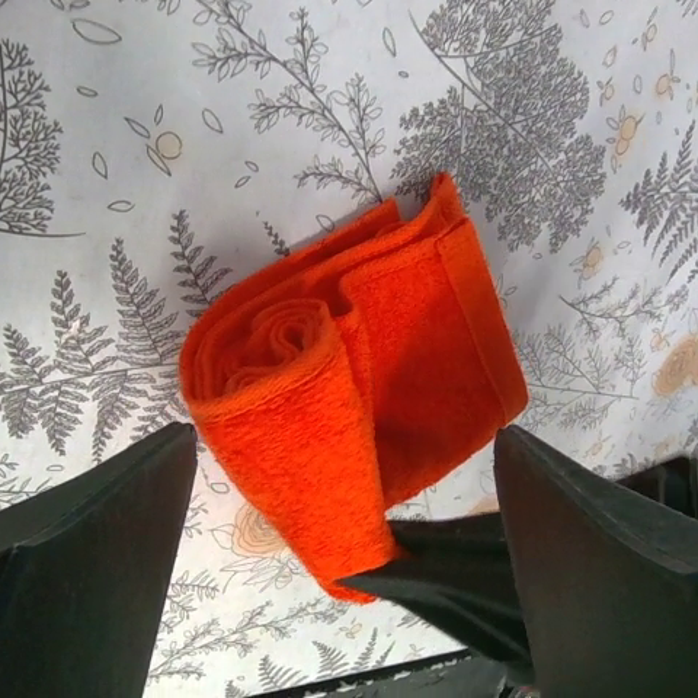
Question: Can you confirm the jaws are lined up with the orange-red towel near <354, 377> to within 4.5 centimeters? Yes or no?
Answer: Yes.

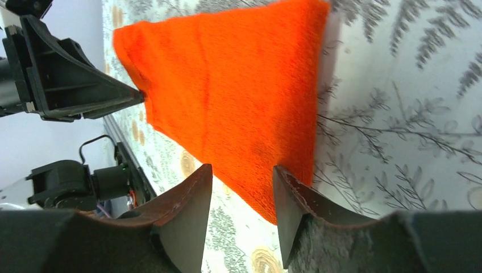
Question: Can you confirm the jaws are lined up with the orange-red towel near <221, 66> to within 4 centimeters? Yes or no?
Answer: Yes.

